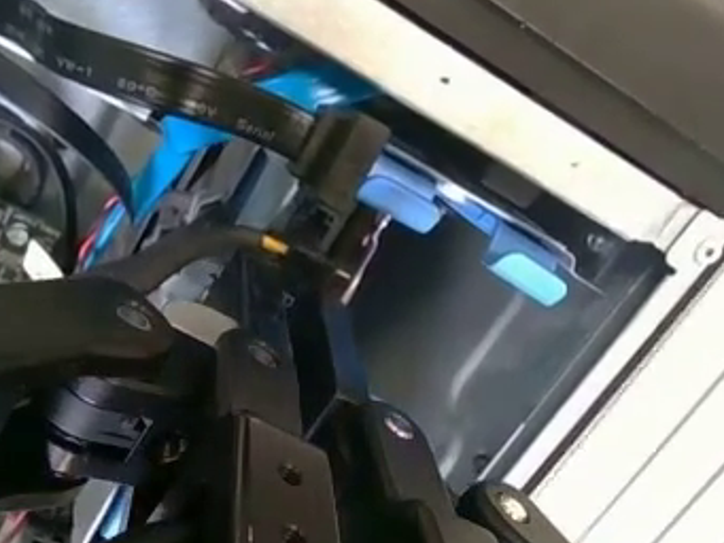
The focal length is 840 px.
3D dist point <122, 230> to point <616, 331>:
12.2 cm
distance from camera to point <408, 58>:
13.5 cm
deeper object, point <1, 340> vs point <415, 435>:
Point <415, 435>
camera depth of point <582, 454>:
40.3 cm
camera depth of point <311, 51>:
13.8 cm
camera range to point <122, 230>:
21.5 cm
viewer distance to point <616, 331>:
17.1 cm
